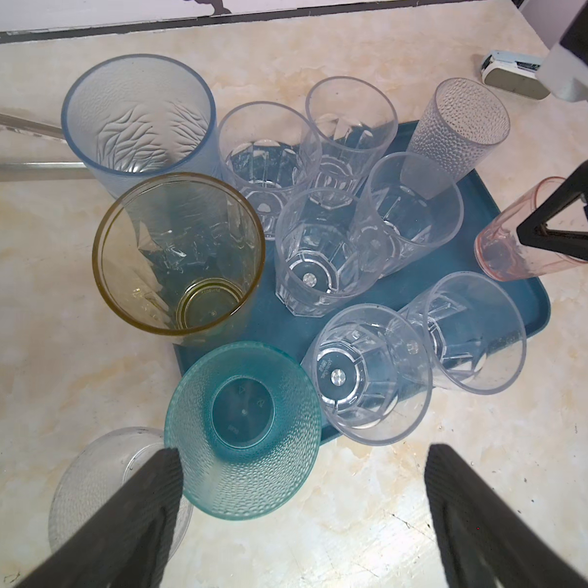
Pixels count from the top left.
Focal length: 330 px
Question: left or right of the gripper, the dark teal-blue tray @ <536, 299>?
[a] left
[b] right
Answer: [b]

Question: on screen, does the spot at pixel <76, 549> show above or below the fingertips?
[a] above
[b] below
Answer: [b]

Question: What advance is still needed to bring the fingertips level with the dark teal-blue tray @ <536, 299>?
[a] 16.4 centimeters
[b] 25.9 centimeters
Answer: [b]

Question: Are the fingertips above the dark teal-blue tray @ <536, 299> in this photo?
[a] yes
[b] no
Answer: [b]

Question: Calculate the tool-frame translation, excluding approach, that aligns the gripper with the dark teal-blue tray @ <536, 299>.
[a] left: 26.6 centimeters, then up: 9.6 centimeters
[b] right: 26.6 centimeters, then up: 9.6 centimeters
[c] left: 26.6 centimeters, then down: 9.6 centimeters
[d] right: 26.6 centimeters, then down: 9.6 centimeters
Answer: [d]

